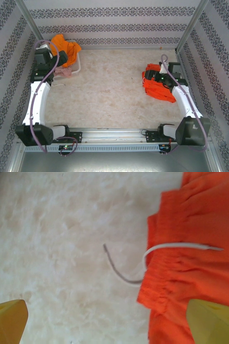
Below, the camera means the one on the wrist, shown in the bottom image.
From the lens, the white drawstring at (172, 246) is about twenty-two centimetres away.
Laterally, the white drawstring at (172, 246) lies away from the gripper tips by nine centimetres to the right.
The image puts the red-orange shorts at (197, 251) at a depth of twenty-one centimetres.
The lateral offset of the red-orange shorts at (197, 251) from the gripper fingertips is twelve centimetres to the right.
